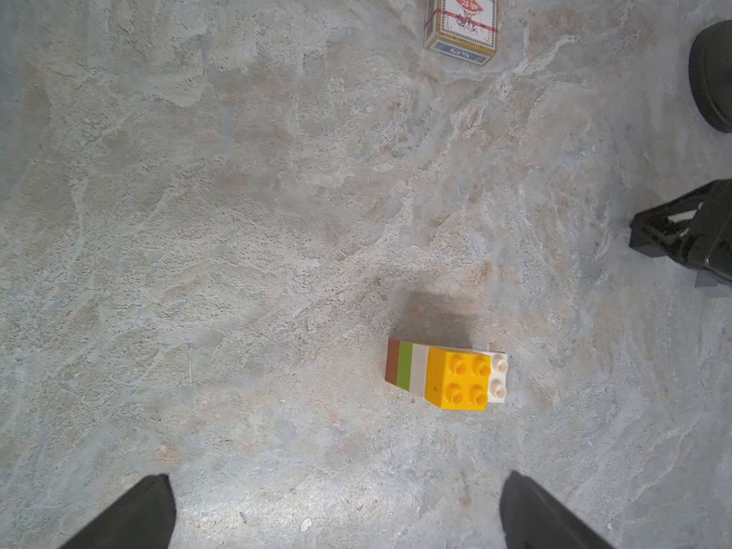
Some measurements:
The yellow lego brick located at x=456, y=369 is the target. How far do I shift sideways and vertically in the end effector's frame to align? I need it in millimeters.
Go 68 millimeters right and 44 millimeters down.
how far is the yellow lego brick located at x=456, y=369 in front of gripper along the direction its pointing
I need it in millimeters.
Roughly 99 millimeters ahead of the tips.
